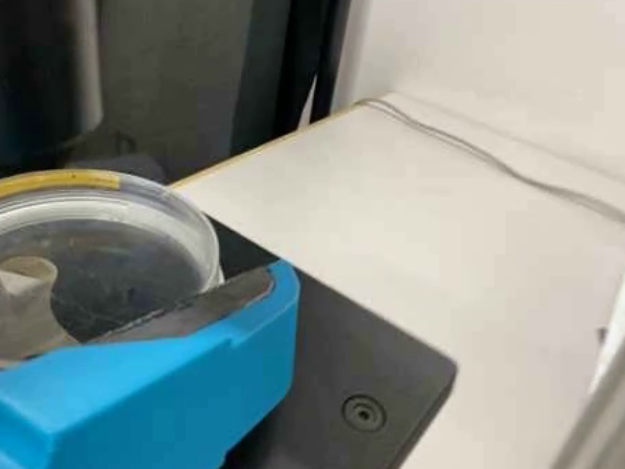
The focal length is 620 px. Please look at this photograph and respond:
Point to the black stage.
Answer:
[326, 344]

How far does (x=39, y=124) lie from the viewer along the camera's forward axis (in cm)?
12.0

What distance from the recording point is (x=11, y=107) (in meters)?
0.115

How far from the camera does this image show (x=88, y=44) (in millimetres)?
125

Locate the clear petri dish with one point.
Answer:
(51, 262)

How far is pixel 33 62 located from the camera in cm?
11.4
